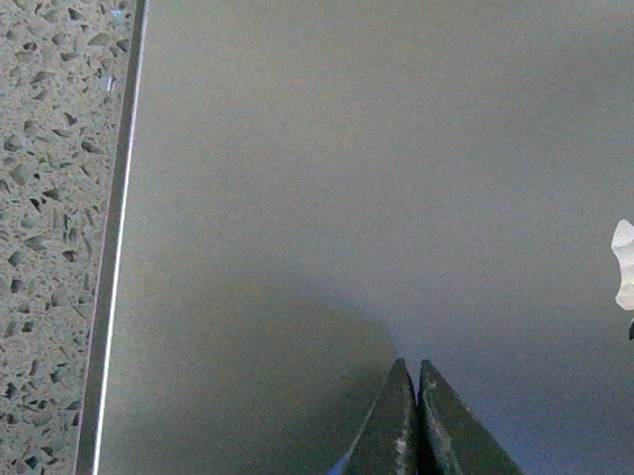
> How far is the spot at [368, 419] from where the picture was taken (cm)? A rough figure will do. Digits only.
8
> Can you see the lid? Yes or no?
yes
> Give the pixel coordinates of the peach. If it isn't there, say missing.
missing
